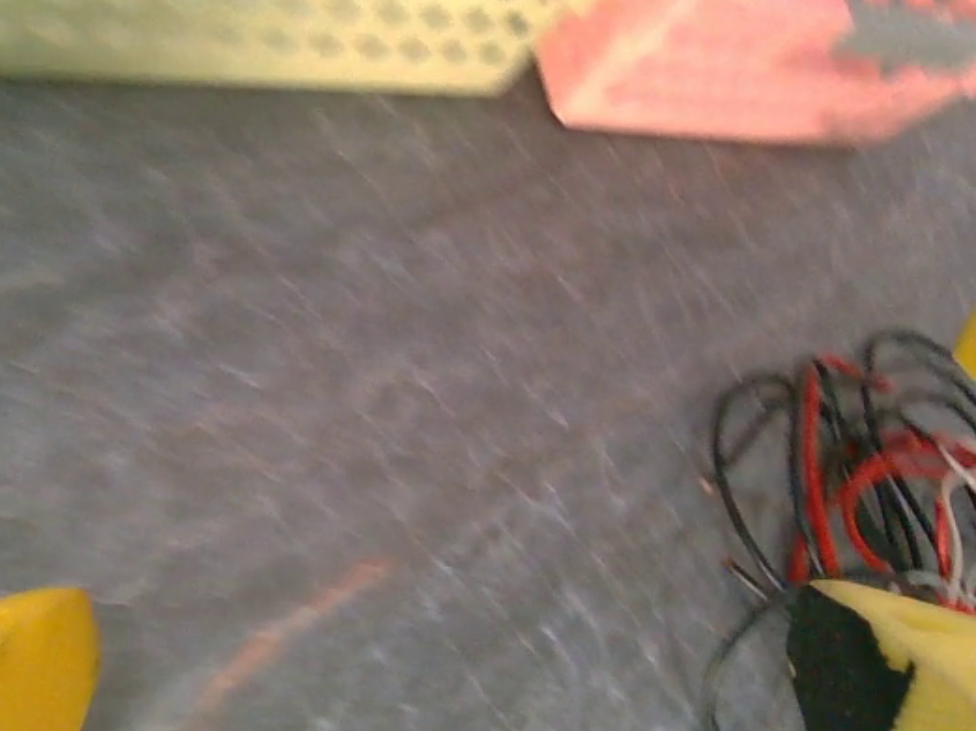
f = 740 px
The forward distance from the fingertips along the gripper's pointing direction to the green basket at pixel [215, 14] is 14.1 centimetres.
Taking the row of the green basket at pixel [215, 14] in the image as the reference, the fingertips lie below it.
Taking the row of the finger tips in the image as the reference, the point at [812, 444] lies above it.
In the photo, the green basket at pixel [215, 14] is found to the left of the gripper.
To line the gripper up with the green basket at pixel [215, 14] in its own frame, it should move 5.9 centimetres left and 6.8 centimetres up.
